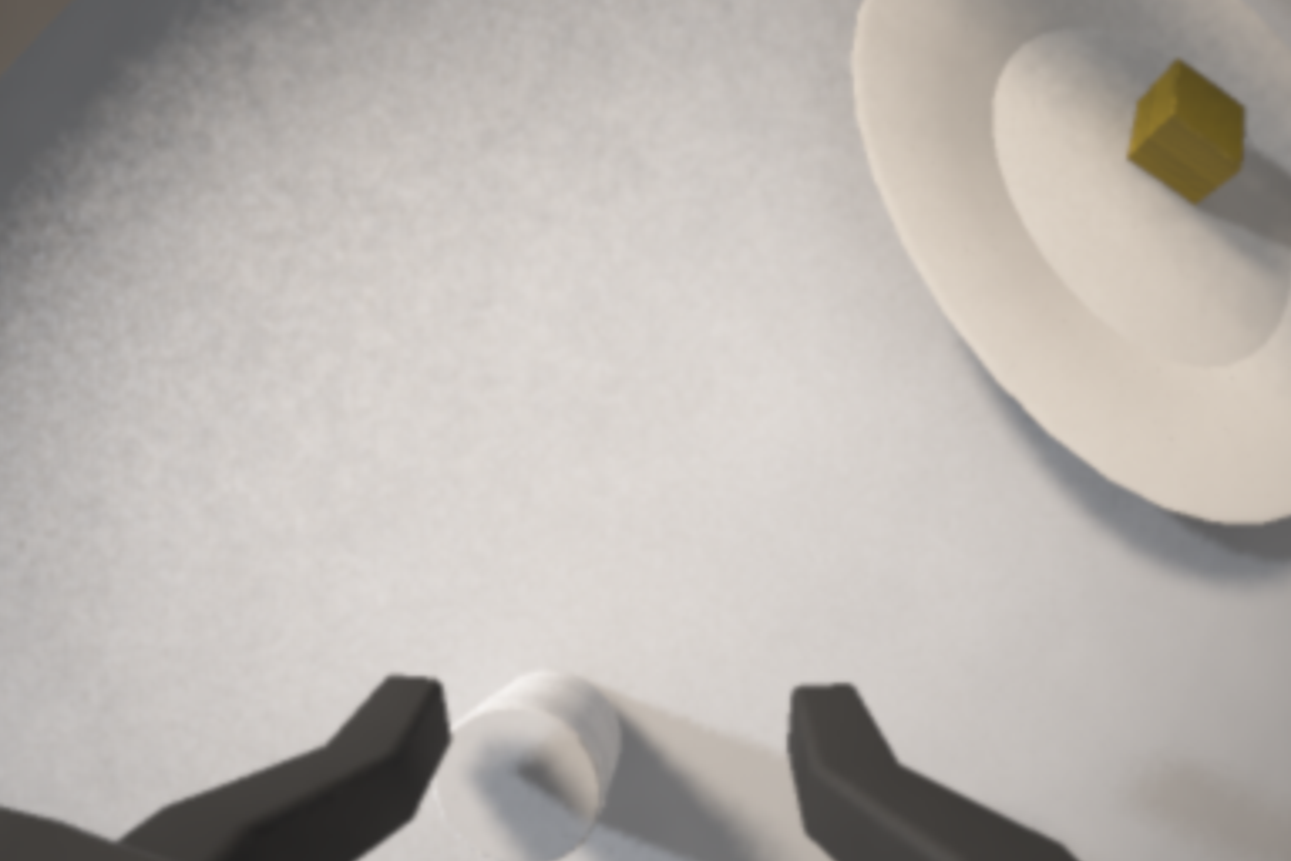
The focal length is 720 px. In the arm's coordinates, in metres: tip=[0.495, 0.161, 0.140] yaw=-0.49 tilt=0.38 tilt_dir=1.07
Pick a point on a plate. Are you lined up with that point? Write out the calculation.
Plate: at (1094, 250)
Going straight down, the gripper lands at: (635, 670)
Offset right in the image ≈ 0.117 m
Offset up in the image ≈ 0.100 m
Image right, in the arm's axes = (cos(yaw), sin(yaw)) = (cos(-0.49), sin(-0.49)) = (0.882, -0.471)
Image up, in the arm's axes = (-sin(yaw), cos(yaw)) = (0.471, 0.882)
Move = offset right × image right + offset up × image up = 0.117 × (0.882, -0.471) + 0.100 × (0.471, 0.882) = (0.150, 0.033) m
Target = tip + move = (0.495, 0.161) + (0.150, 0.033) = (0.645, 0.194) m
Distance to move = √(0.150² + 0.033²) = 0.154 m
Lined up (within 0.02 m)? 0.154 ≥ 0.02, so no
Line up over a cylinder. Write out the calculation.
Cylinder: at (529, 768)
Going straight down, the gripper lands at: (635, 670)
Offset right in the image ≈ -0.015 m
Offset up in the image ≈ -0.012 m
Image right, in the arm's axes = (cos(yaw), sin(yaw)) = (cos(-0.49), sin(-0.49)) = (0.882, -0.471)
Image up, in the arm's axes = (-sin(yaw), cos(yaw)) = (0.471, 0.882)
Move = offset right × image right + offset up × image up = -0.015 × (0.882, -0.471) + (-0.012) × (0.471, 0.882) = (-0.019, -0.004) m
Target = tip + move = (0.495, 0.161) + (-0.019, -0.004) = (0.476, 0.157) m
Distance to move = √((-0.019)² + (-0.004)²) = 0.019 m
Lined up before the move (within 0.02 m)? 0.019 < 0.02, so yes
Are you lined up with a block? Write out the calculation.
Block: at (1188, 132)
Going straight down, the gripper lands at: (635, 670)
Offset right in the image ≈ 0.141 m
Offset up in the image ≈ 0.126 m
Image right, in the arm's axes = (cos(yaw), sin(yaw)) = (cos(-0.49), sin(-0.49)) = (0.882, -0.471)
Image up, in the arm's axes = (-sin(yaw), cos(yaw)) = (0.471, 0.882)
Move = offset right × image right + offset up × image up = 0.141 × (0.882, -0.471) + 0.126 × (0.471, 0.882) = (0.184, 0.045) m
Target = tip + move = (0.495, 0.161) + (0.184, 0.045) = (0.679, 0.206) m
Distance to move = √(0.184² + 0.045²) = 0.189 m
Lined up (within 0.02 m)? 0.189 ≥ 0.02, so no
